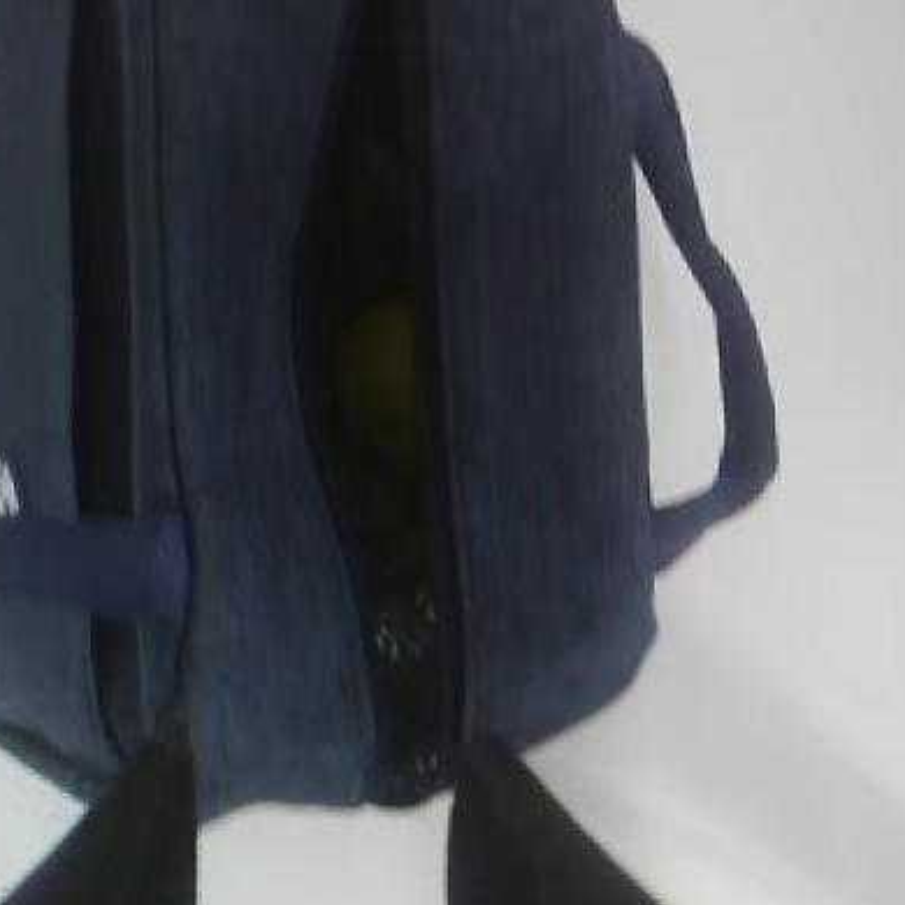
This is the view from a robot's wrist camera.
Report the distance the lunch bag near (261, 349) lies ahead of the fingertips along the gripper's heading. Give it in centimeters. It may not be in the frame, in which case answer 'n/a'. Approximately 11.7 centimetres.
